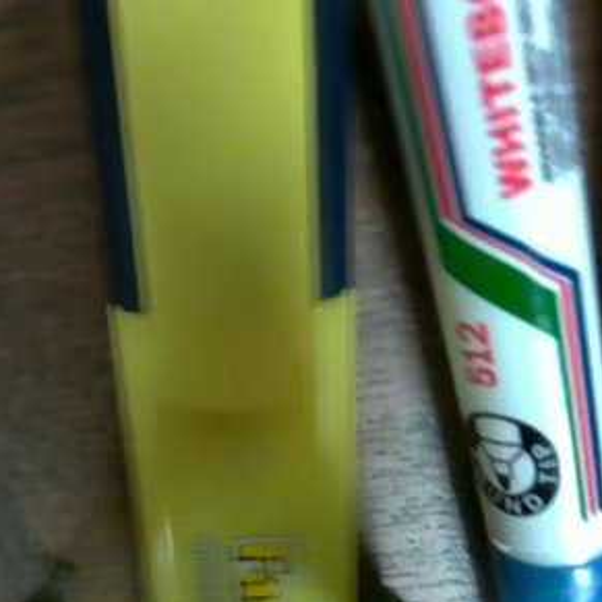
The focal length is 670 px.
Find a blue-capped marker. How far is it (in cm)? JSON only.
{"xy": [478, 73], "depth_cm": 5.7}
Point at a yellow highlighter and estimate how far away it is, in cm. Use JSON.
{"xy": [220, 85], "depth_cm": 5.7}
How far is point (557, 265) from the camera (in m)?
0.06
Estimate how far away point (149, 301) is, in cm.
6.4
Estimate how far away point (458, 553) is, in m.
0.09
